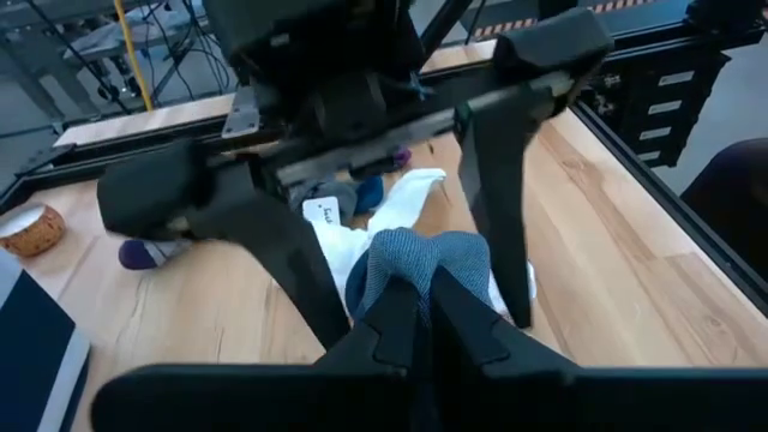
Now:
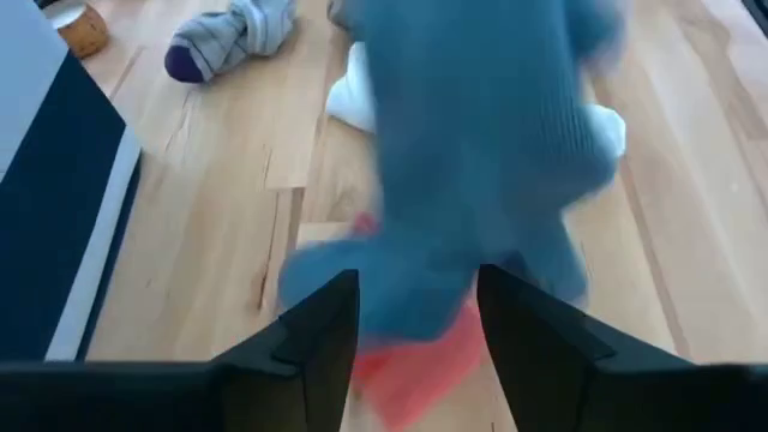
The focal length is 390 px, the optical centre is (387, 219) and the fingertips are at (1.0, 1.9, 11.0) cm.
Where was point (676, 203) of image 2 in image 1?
[593, 329]
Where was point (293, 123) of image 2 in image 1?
[243, 297]
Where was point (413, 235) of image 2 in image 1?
out of view
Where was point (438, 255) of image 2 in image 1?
out of view
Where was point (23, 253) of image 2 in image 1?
out of view
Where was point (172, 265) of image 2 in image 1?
out of view
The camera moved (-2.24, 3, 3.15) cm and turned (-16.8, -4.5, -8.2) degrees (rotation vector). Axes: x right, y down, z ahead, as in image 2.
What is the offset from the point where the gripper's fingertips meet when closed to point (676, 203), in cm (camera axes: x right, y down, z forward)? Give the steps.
In image 1: (593, 329)
Lens distortion: small
Without the rotation = (593, 329) rotated by (16.8, 4.5, 8.2) degrees = (613, 244)
Parallax in x = 613 - 676 = -63 px
Pixels from centre = 613 - 387 = 226 px
Depth = (focal length * move right - pixels from centre * move ahead) / parallax = (390 * (-2.24) - 226 * 3.15) / (-63) = (-873.6 - 711.9) / (-63) = -1585.5 / (-63) = 25.2 cm
Right of the camera ≈ 18.9 cm
Down from the camera ≈ -1.1 cm
From the fingertips = (right, down, depth) - fingertips = (18.9, -1.1, 25.2) - (1.0, 1.9, 11.0) = (17.9, -3.0, 14.2) cm
Is that point where the fingertips would close? no
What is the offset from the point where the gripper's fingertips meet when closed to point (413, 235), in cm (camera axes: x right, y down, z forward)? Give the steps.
In image 1: out of view, so can't triangulate
Estimated depth ≈ 11.4 cm
Right of the camera = (x - centre x) * depth / focal length = (413 - 387) * 11.4 / 390 = 0.8 cm
Down from the camera = (y - centre y) * depth / focal length = (235 - 219) * 11.4 / 390 = 0.5 cm
From the fingertips = (right, down, depth) - fingertips = (0.8, 0.5, 11.4) - (1.0, 1.9, 11.0) = (-0.2, -1.4, 0.4) cm
Is that point where the fingertips would close? maybe
